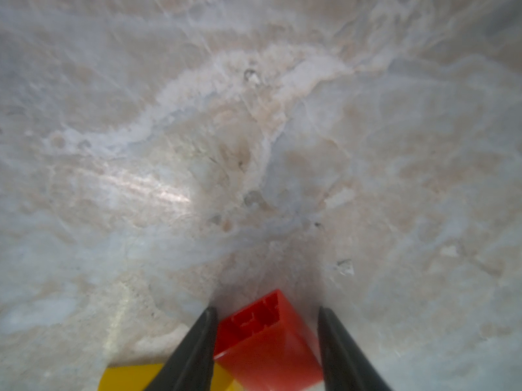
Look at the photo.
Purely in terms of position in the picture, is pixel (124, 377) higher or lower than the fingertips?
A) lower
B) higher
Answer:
A)
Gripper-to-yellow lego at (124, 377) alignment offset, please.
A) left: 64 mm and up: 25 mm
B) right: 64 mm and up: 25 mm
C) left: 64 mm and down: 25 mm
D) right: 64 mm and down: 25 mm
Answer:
C)
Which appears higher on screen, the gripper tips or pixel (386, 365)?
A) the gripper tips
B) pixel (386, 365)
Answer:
A)
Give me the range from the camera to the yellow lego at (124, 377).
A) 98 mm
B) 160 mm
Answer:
A)
